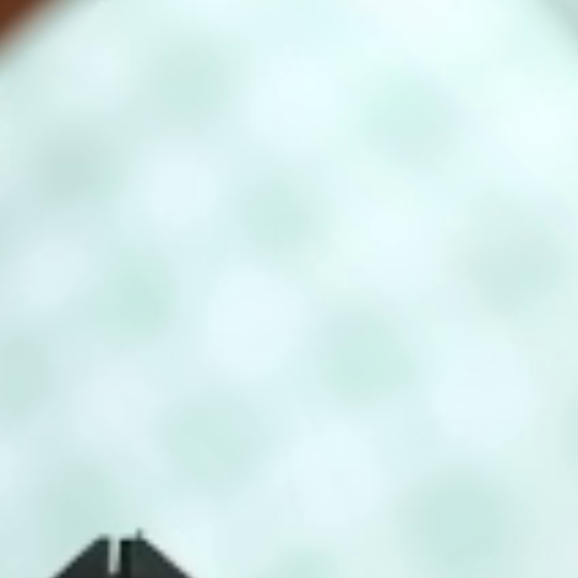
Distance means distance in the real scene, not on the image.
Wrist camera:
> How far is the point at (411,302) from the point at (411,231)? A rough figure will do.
3 centimetres.
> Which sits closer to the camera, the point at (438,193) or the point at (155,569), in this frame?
The point at (155,569).
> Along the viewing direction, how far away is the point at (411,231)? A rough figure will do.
56 centimetres.
